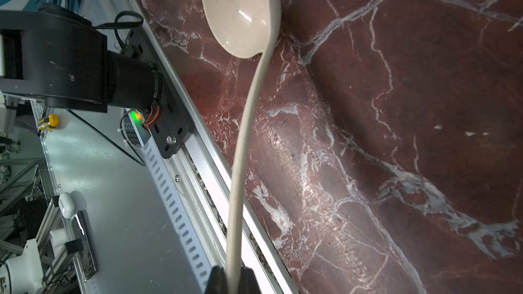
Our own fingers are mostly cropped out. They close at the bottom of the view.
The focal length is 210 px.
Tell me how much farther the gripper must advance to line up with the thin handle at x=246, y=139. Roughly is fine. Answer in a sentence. Counting only the direction the gripper points, the thin handle at x=246, y=139 is ahead of the jaw tips by 4 cm.
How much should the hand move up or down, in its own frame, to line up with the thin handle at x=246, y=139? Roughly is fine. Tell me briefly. The gripper should go 5 cm up.
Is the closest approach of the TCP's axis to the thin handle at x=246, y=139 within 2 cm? No.
